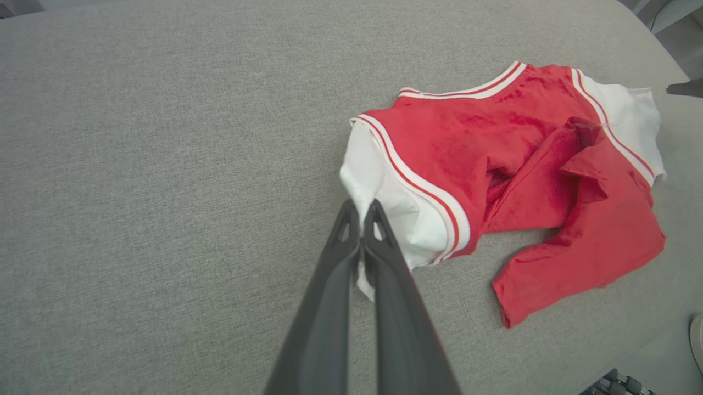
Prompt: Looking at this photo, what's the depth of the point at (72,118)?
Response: 0.201 m

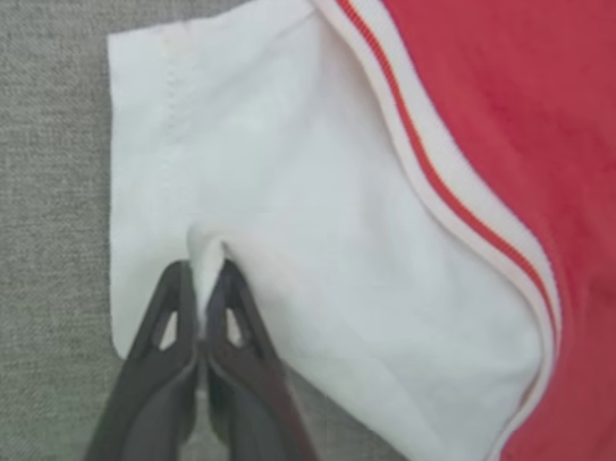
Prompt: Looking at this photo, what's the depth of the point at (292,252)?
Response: 0.133 m

